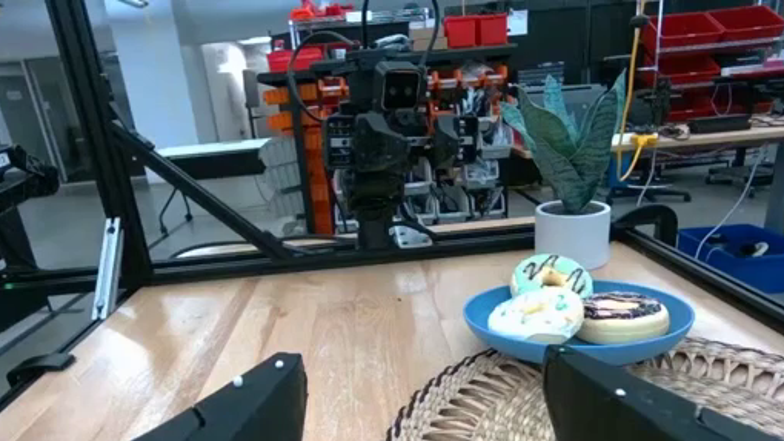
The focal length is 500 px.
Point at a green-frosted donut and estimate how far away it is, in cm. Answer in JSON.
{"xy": [546, 269], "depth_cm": 51.9}
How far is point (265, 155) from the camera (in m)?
2.94
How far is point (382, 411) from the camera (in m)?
0.40
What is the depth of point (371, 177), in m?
0.69
